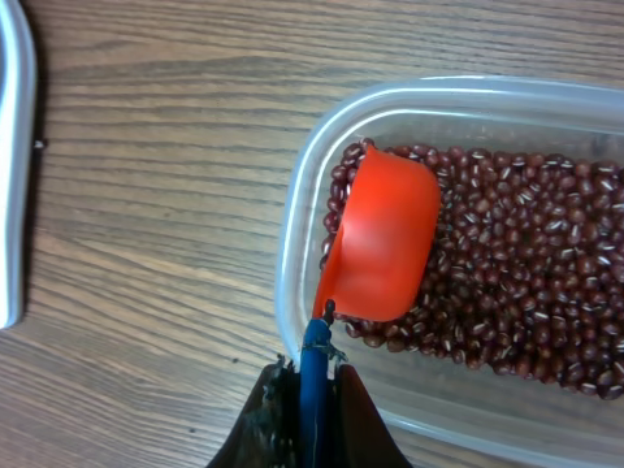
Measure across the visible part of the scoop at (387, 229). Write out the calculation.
Physical size ≈ 6.1 cm
Opposite edges: (357, 317), (411, 161)
Apparent size = √((411 - 357)² + (317 - 161)²) = 165 px
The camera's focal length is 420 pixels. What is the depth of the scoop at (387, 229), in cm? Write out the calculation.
Depth = focal length · physical size / apparent size = 420 · 6.1 / 165 = 15.5 cm
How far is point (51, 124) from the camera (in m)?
0.253
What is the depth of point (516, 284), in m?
0.173
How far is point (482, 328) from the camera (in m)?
0.175
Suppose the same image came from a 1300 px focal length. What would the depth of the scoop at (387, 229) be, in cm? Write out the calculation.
Depth = focal length · physical size / apparent size = 1300 · 6.1 / 165 = 48.1 cm
